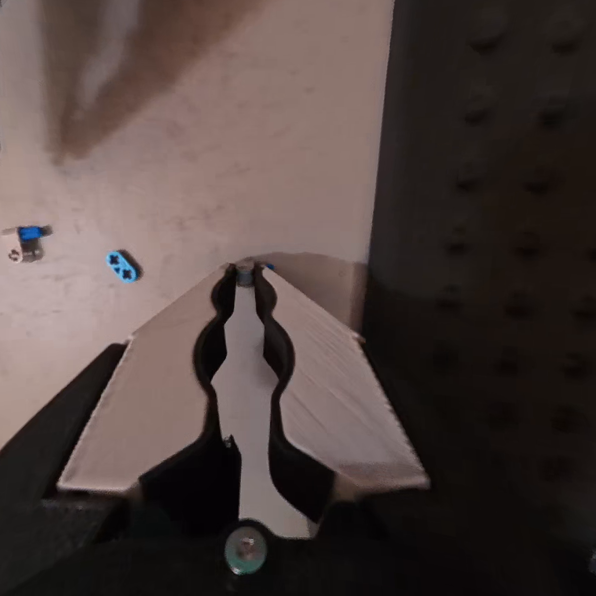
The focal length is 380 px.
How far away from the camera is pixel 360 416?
77 millimetres

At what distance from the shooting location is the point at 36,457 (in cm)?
6.1

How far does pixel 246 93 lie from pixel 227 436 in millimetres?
148

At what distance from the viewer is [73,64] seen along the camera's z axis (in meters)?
0.14

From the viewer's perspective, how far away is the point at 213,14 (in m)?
0.14

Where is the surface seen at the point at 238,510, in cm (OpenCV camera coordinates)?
(-3.0, 10.4, 18.1)

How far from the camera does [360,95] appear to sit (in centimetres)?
15.2

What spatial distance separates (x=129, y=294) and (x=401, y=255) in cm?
11.4

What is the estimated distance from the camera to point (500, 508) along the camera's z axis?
64 mm

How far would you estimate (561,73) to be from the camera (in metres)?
0.14

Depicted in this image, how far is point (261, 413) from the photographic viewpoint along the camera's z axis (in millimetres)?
173

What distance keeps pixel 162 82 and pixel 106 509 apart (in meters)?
0.15

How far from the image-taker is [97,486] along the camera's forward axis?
0.06m

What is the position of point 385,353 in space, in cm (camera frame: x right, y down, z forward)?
(3.3, 2.3, 15.5)

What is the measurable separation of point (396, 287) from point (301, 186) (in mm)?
55

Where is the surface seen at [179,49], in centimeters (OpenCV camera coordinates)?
(-4.7, -9.6, 14.4)
